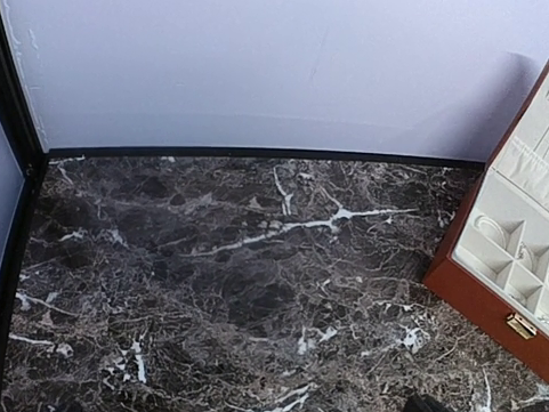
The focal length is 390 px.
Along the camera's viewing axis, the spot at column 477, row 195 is 42cm out.
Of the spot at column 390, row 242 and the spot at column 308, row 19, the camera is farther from the spot at column 390, row 242.
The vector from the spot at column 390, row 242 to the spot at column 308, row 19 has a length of 26cm.
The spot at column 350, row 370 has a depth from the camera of 34cm.
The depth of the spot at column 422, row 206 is 49cm.
